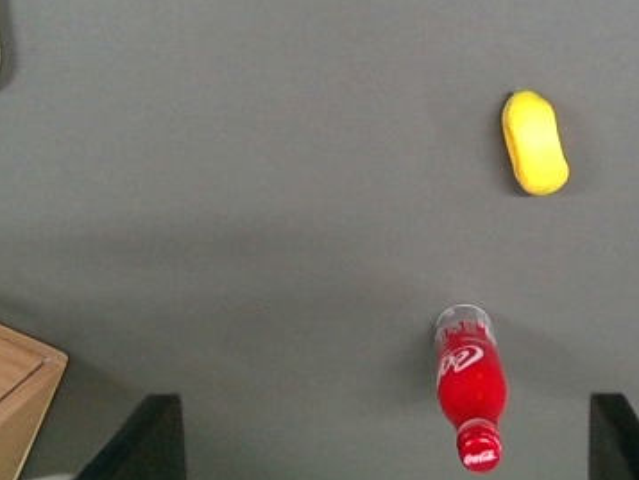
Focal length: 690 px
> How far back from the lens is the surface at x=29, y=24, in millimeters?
About 587 mm
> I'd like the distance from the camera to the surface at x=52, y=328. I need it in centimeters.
About 67.1 cm
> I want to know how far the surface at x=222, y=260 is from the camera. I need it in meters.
About 0.631 m
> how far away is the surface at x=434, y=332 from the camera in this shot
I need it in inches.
About 24.8 in
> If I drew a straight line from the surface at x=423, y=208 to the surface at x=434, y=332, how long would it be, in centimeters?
About 11.7 cm
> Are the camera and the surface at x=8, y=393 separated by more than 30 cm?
Yes
